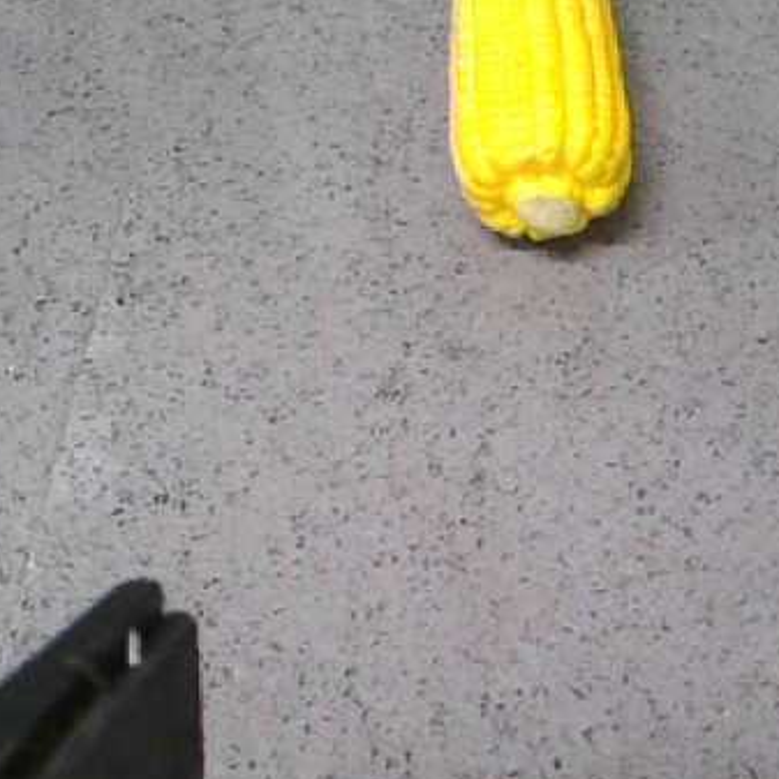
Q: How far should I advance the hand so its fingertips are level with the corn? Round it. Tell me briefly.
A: The corn: 21 cm.
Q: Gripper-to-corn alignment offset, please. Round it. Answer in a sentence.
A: I'd say 1 cm right and 2 cm up.
